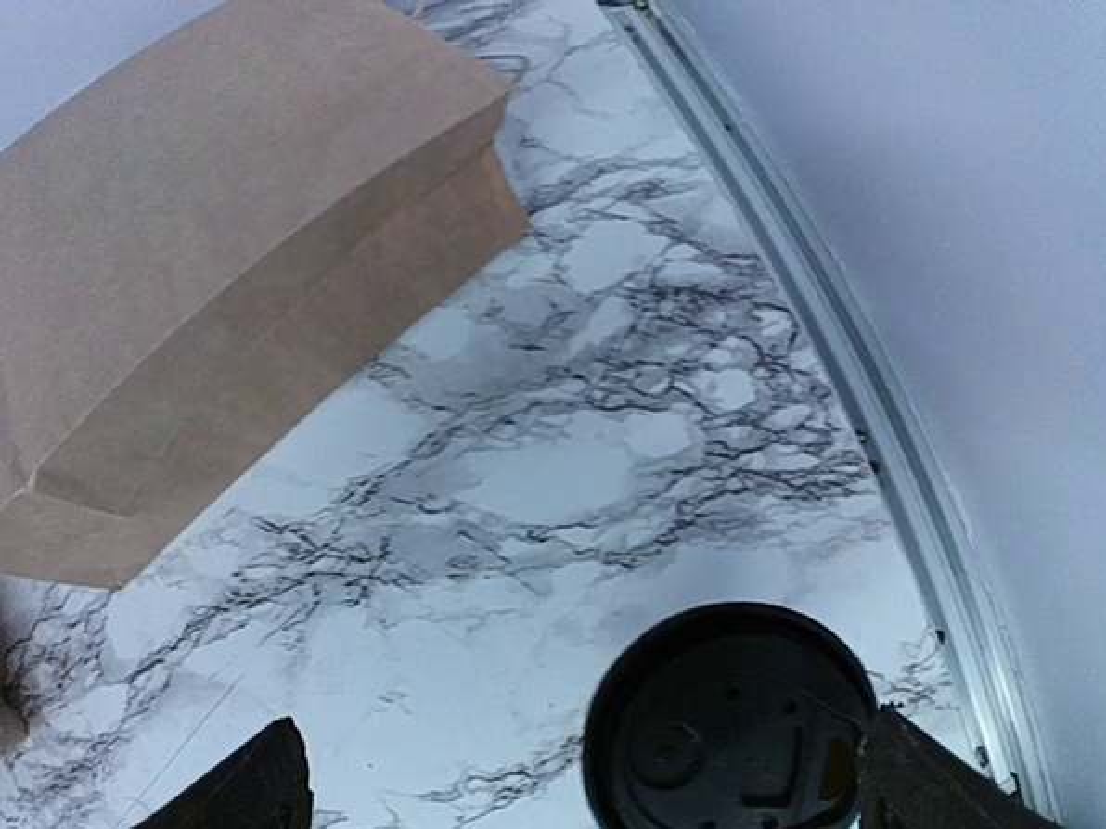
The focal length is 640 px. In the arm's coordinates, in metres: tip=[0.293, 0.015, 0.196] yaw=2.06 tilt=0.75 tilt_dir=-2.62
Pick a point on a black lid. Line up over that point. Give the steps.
Black lid: at (724, 727)
Spot straight below the gripper: (592, 708)
Offset right in the picture ≈ 0.034 m
Offset up in the picture ≈ -0.006 m
Picture right, in the arm's axes = (cos(yaw), sin(yaw)) = (cos(2.06), sin(2.06)) = (-0.470, 0.883)
Picture up, in the arm's axes = (-sin(yaw), cos(yaw)) = (-0.883, -0.470)
Move = offset right · picture right + offset up · picture up = 0.034 · (-0.470, 0.883) + (-0.006) · (-0.883, -0.470) = (-0.011, 0.033) m
New position = tip + move = (0.293, 0.015) + (-0.011, 0.033) = (0.282, 0.048) m
Length of the move = √((-0.011)² + 0.033²) = 0.035 m
Lined up before moving (within 0.02 m)? 0.035 ≥ 0.02, so no
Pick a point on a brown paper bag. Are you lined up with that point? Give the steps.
Brown paper bag: at (245, 208)
Spot straight below the gripper: (592, 708)
Offset right in the picture ≈ -0.130 m
Offset up in the picture ≈ 0.170 m
Picture right, in the arm's axes = (cos(yaw), sin(yaw)) = (cos(2.06), sin(2.06)) = (-0.470, 0.883)
Picture up, in the arm's axes = (-sin(yaw), cos(yaw)) = (-0.883, -0.470)
Move = offset right · picture right + offset up · picture up = -0.130 · (-0.470, 0.883) + 0.170 · (-0.883, -0.470) = (-0.089, -0.195) m
New position = tip + move = (0.293, 0.015) + (-0.089, -0.195) = (0.204, -0.180) m
Length of the move = √((-0.089)² + (-0.195)²) = 0.214 m
Lined up (within 0.02 m)? 0.214 ≥ 0.02, so no
